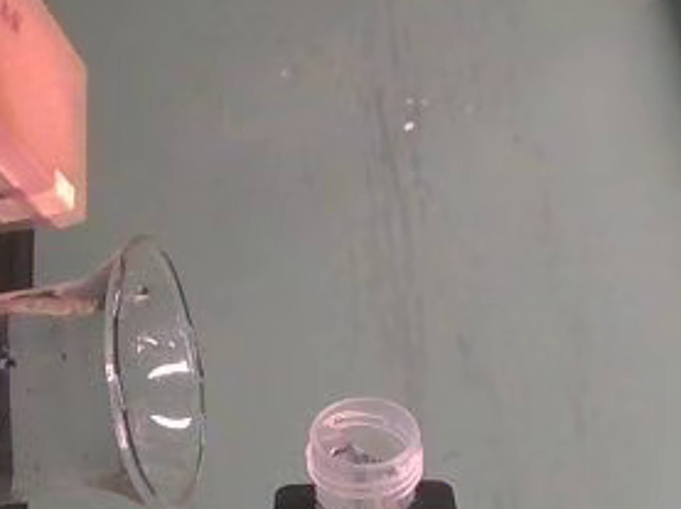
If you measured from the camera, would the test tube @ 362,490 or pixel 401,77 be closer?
It's the test tube @ 362,490.
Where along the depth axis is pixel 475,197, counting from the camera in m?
Roughly 0.841 m.
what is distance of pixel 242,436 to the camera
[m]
It's roughly 0.800 m from the lens.
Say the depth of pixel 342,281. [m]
It's roughly 0.832 m from the lens.
